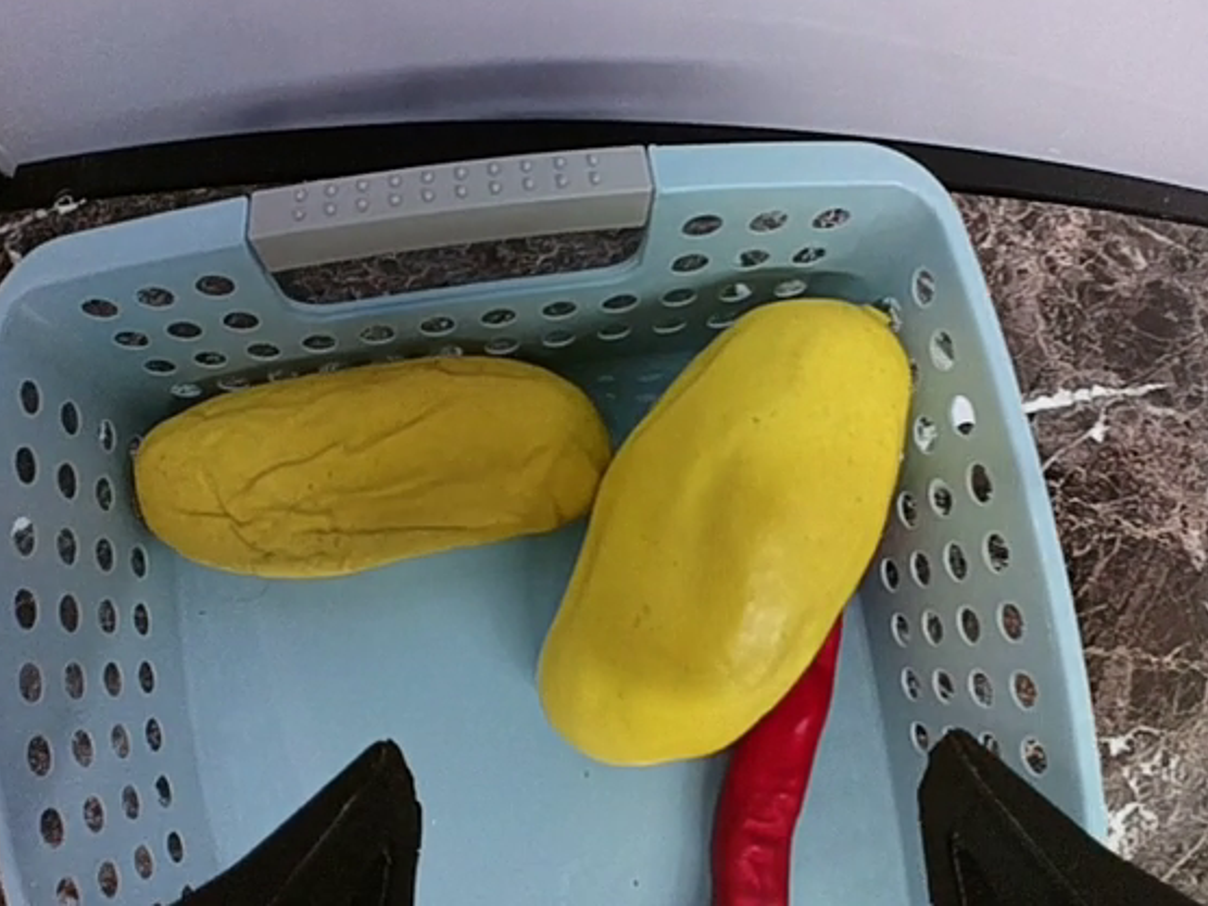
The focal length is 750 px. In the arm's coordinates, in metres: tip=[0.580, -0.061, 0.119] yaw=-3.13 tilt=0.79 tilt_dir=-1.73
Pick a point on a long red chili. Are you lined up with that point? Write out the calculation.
Long red chili: pixel (772, 759)
Spot straight below the gripper: (629, 742)
Offset right in the image: about 0.039 m
Offset up in the image: about -0.009 m
Image right, in the arm's axes = (cos(yaw), sin(yaw)) = (cos(-3.13), sin(-3.13)) = (-1.000, -0.012)
Image up, in the arm's axes = (-sin(yaw), cos(yaw)) = (0.012, -1.000)
Move = offset right * image right + offset up * image up = 0.039 * (-1.000, -0.012) + (-0.009) * (0.012, -1.000) = (-0.039, 0.009) m
Target = tip + move = (0.580, -0.061) + (-0.039, 0.009) = (0.541, -0.052) m
Length of the move = sqrt((-0.039)^2 + 0.009^2) = 0.040 m
Lined up (within 0.02 m)? 0.040 >= 0.02, so no
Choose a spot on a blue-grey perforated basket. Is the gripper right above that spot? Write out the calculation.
Blue-grey perforated basket: pixel (174, 700)
Spot straight below the gripper: (629, 742)
Offset right in the image: about -0.117 m
Offset up in the image: about -0.002 m
Image right, in the arm's axes = (cos(yaw), sin(yaw)) = (cos(-3.13), sin(-3.13)) = (-1.000, -0.012)
Image up, in the arm's axes = (-sin(yaw), cos(yaw)) = (0.012, -1.000)
Move = offset right * image right + offset up * image up = -0.117 * (-1.000, -0.012) + (-0.002) * (0.012, -1.000) = (0.117, 0.003) m
Target = tip + move = (0.580, -0.061) + (0.117, 0.003) = (0.697, -0.058) m
Length of the move = sqrt(0.117^2 + 0.003^2) = 0.117 m
Lined up (within 0.02 m)? 0.117 >= 0.02, so no
